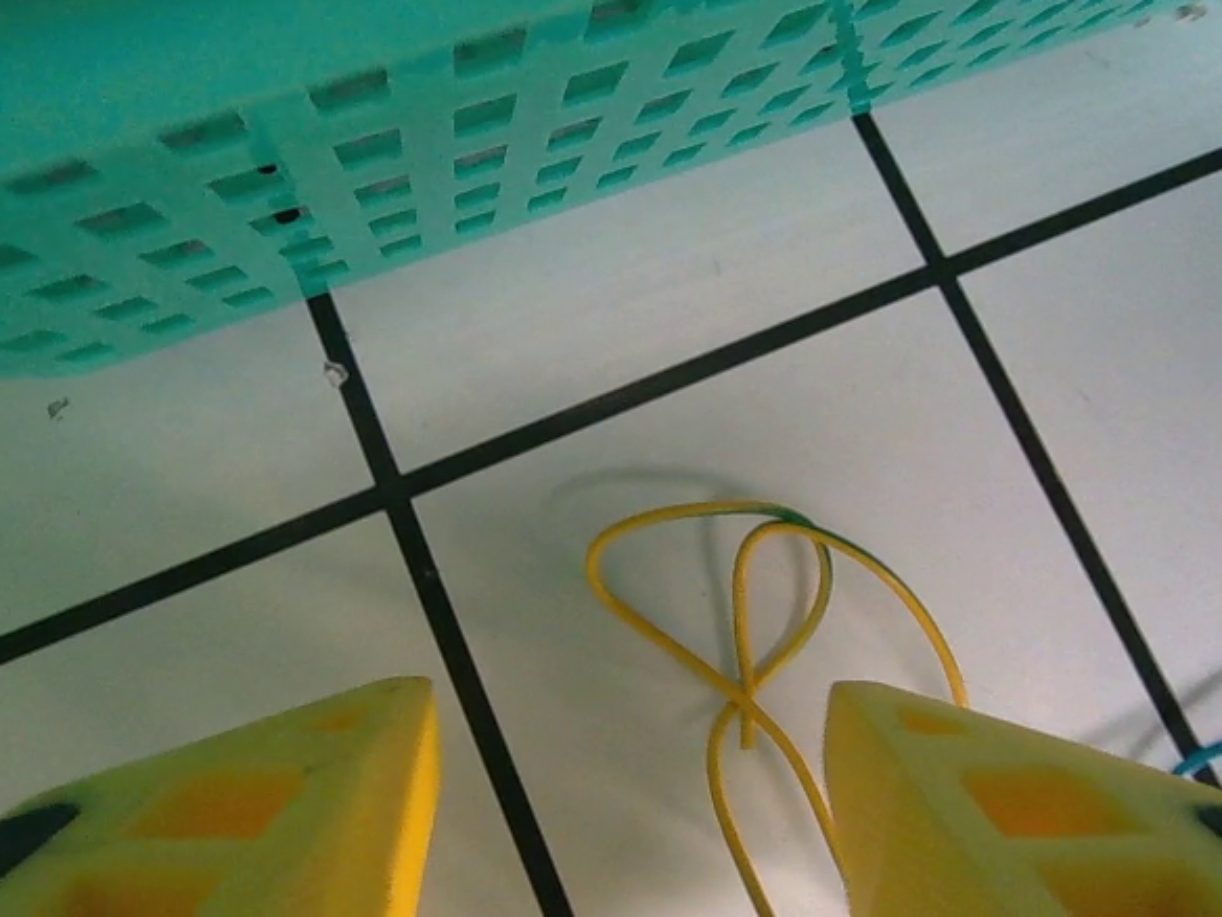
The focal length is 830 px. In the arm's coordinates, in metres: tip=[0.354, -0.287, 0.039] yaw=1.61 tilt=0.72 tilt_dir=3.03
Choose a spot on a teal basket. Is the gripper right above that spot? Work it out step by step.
Teal basket: pixel (601, 63)
Spot straight below the gripper: (602, 698)
Gap right in the image ≈ -0.007 m
Gap up in the image ≈ 0.059 m
Image right, in the arm's axes = (cos(yaw), sin(yaw)) = (cos(1.61), sin(1.61)) = (-0.039, 0.999)
Image up, in the arm's axes = (-sin(yaw), cos(yaw)) = (-0.999, -0.039)
Move = gap right × image right + gap up × image up = -0.007 × (-0.039, 0.999) + 0.059 × (-0.999, -0.039) = (-0.059, -0.009) m
New position = tip + move = (0.354, -0.287) + (-0.059, -0.009) = (0.295, -0.296) m
Length of the move = √((-0.059)² + (-0.009)²) = 0.060 m
Lined up (within 0.02 m)? 0.060 ≥ 0.02, so no
